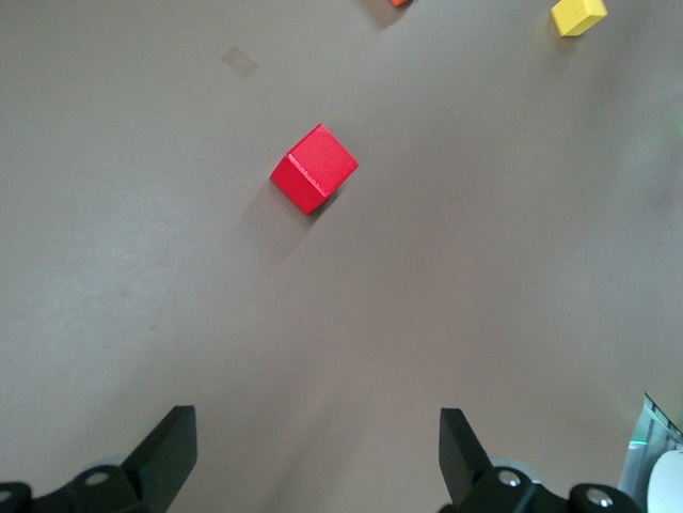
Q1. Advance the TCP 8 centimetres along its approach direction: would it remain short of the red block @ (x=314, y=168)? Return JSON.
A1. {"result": true}

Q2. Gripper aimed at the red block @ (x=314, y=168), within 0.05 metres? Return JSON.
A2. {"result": false}

